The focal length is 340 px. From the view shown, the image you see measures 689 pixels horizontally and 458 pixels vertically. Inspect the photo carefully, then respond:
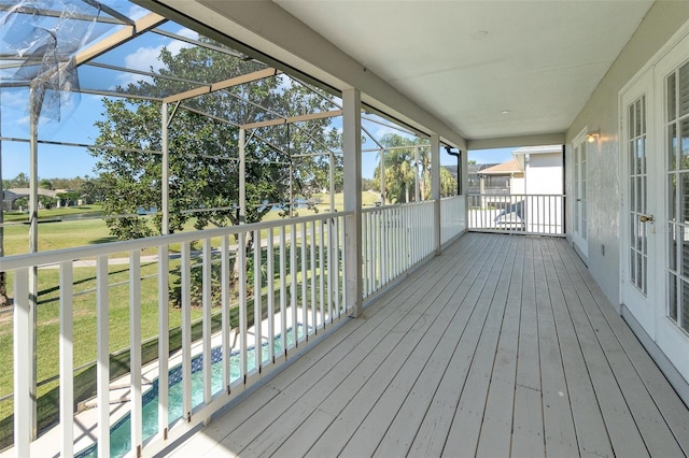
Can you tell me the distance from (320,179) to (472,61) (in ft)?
20.1

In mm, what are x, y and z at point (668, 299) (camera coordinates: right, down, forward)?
(2097, 457, 2225)

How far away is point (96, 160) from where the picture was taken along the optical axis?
5027mm

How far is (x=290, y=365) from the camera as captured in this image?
7.58 ft

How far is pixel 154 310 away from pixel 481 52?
781 centimetres

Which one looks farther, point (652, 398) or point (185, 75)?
point (185, 75)

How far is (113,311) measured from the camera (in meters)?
6.74

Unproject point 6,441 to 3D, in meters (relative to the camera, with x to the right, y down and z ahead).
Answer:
(-3.34, 2.10, 3.39)

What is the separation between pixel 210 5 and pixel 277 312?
14.6 ft

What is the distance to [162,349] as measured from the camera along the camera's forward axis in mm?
1493

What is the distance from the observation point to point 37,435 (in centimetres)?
289

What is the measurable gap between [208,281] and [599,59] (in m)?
4.10

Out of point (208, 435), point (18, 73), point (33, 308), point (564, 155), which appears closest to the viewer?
point (208, 435)

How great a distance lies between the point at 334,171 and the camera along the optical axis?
8.63 meters

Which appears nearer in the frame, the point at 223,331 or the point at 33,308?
the point at 223,331

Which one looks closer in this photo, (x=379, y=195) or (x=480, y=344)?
(x=480, y=344)

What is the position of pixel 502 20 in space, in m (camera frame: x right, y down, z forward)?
(1.18, -1.56, 2.57)

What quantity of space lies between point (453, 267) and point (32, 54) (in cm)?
494

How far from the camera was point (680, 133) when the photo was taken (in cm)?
204

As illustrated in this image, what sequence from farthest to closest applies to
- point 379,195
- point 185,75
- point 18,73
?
point 379,195 > point 185,75 > point 18,73

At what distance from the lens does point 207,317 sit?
1.71 m

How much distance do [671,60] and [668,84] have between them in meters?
0.14

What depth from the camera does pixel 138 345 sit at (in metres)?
1.42
